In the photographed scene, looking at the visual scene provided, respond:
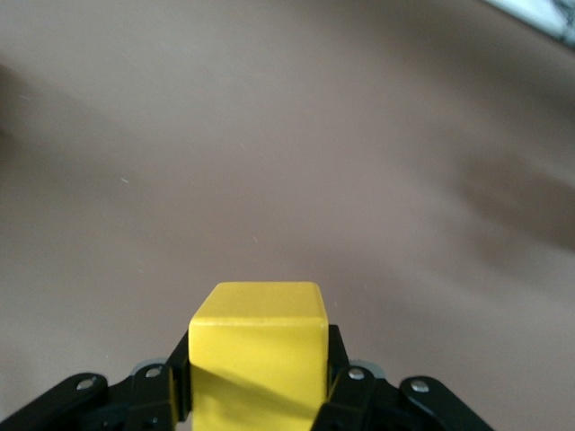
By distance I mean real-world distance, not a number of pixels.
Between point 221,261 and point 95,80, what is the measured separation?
1.078 feet

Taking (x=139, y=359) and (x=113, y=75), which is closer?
(x=113, y=75)

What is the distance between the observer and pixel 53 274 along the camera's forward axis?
1.859 feet

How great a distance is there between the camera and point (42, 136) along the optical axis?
52.5cm

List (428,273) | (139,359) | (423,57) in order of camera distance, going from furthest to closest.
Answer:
(139,359), (428,273), (423,57)

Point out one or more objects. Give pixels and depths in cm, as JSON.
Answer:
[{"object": "block", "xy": [259, 350], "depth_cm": 13.1}]

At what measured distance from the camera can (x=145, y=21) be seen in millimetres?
491

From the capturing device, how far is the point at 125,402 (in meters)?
0.103

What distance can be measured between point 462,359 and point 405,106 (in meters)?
0.422

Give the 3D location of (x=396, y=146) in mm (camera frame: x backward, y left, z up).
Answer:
(-512, -158, 104)

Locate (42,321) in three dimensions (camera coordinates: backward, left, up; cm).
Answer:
(-58.3, 41.9, -17.8)

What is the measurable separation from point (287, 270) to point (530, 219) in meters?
0.381

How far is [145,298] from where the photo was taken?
0.570m

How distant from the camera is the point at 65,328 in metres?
0.584

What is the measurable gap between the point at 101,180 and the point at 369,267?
440 millimetres

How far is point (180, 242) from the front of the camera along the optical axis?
0.550 metres

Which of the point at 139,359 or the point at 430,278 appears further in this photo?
the point at 139,359

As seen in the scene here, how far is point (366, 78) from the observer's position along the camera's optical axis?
0.496 m
